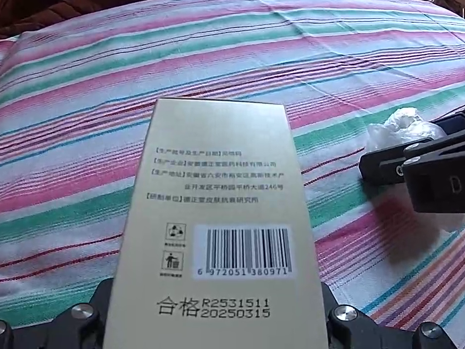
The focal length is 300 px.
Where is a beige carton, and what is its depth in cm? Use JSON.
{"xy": [215, 302], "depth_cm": 6.5}
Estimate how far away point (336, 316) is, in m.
0.07
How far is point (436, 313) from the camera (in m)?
0.10
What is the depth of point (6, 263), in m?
0.12
